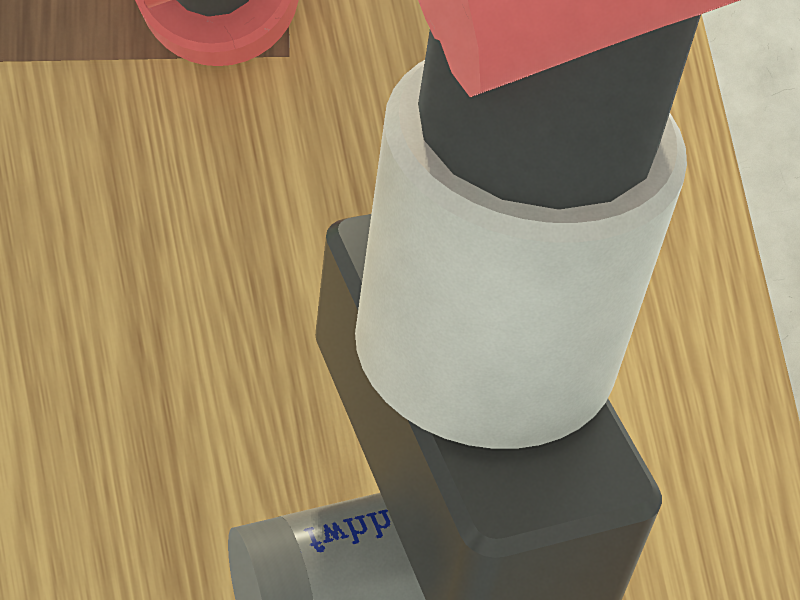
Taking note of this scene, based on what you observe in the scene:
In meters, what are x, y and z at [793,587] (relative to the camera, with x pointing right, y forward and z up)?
(0.224, 0.846, -0.164)

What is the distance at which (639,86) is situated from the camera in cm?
30.4

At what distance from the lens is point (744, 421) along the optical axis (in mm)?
859

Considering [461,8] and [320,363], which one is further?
[320,363]

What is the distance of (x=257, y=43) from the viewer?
2.828ft

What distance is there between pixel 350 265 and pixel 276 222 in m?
0.460

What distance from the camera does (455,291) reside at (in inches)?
13.35

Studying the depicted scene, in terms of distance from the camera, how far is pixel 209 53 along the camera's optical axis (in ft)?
2.813

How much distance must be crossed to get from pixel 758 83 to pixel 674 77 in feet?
4.225

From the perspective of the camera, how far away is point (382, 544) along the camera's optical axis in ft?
1.465

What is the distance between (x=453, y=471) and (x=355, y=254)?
0.257 ft

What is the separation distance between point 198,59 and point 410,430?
0.531 m

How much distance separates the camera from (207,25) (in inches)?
33.58

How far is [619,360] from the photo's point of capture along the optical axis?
0.377 m

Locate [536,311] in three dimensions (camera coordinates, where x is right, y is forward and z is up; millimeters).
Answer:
(31, 338, -3)

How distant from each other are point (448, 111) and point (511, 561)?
11.4cm

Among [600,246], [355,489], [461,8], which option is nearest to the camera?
[461,8]

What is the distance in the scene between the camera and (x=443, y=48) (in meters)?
0.314

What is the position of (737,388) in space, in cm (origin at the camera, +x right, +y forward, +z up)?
(19.6, 86.1, -5.1)

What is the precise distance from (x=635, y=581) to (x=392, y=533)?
429 millimetres

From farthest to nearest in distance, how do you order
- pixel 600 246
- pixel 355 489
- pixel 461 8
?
pixel 355 489
pixel 600 246
pixel 461 8

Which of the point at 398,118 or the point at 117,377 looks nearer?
the point at 398,118
